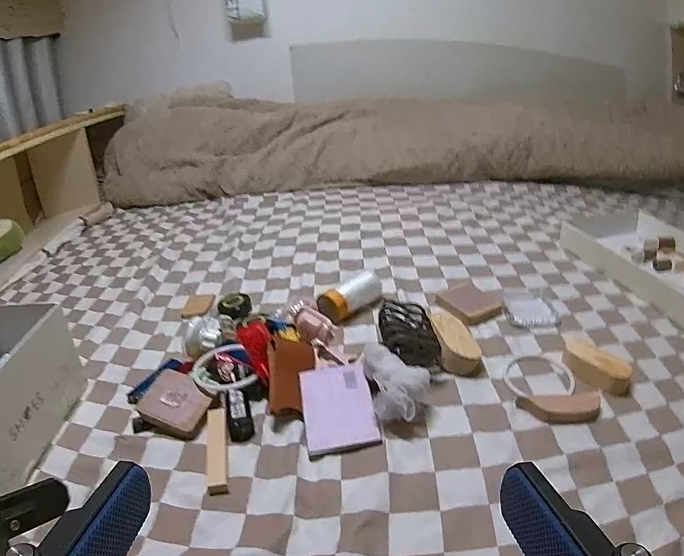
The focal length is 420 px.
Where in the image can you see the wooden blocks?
(659, 256)

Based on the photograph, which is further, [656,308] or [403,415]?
[656,308]

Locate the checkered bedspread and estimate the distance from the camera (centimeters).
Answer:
(323, 555), 24.3 centimeters

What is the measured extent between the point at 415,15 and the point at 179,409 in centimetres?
129.5

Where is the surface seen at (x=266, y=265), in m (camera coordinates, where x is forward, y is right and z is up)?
(0.695, -0.126, 0.023)

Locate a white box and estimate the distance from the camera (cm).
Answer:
[9, 407], 28.7 cm

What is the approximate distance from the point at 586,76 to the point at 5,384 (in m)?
1.65

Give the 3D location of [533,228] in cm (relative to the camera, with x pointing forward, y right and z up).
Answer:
(75.3, 37.2, 10.7)

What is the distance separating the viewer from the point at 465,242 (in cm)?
71.4

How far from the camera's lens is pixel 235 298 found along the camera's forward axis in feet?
1.91

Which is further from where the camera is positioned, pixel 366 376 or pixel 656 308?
pixel 656 308

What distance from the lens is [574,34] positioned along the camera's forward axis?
1.09m

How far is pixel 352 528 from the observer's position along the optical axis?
0.860 ft

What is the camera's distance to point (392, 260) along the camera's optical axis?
663mm

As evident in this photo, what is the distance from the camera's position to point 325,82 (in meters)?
1.24

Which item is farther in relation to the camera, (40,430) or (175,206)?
(175,206)

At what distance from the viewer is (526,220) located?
0.79 meters

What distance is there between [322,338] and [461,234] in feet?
1.34

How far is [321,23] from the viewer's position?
1153 mm

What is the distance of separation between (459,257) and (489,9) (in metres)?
1.00
